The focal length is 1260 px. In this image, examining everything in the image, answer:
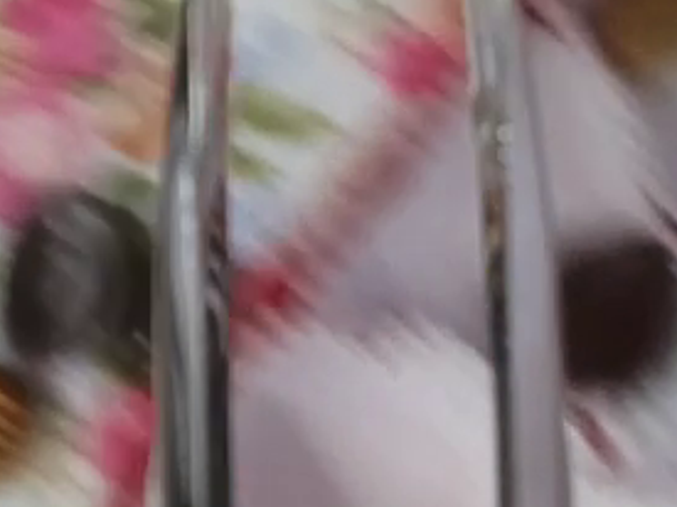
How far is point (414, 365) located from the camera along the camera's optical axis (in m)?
0.231

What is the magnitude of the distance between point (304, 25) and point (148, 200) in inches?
1.95

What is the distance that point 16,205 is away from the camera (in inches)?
10.22

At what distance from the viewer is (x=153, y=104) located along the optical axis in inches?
10.34

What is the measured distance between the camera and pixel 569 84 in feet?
0.799

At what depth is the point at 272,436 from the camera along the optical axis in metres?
0.241

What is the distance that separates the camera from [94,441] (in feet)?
0.816

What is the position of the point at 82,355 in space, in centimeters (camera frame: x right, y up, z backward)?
(-5.0, -2.0, -24.1)

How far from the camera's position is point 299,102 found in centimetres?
26.1

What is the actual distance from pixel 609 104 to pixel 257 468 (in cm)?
9.8

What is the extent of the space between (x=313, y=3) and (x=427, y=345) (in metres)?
0.085

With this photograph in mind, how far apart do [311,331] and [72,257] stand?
48 mm

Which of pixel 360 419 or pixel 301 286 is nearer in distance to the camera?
pixel 301 286

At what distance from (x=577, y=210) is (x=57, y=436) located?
0.113 metres

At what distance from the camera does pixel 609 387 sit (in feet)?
0.735

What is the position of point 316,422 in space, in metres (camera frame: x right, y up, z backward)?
(-0.004, -0.033, -0.243)

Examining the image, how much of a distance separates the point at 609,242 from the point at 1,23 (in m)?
0.138

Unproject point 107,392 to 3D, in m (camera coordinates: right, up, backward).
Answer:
(-0.047, -0.028, -0.251)

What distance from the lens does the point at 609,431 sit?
0.739 feet
